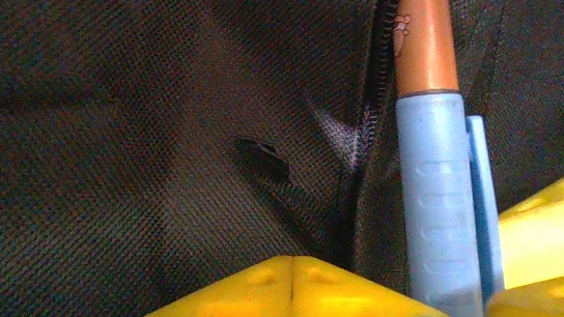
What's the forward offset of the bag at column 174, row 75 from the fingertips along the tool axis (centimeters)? 2.3
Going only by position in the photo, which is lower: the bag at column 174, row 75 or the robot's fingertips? the robot's fingertips
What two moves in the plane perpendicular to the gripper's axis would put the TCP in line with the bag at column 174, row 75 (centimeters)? 2.8 to the left, then 4.1 up
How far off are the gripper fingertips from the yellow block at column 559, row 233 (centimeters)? 6.0
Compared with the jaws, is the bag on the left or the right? left
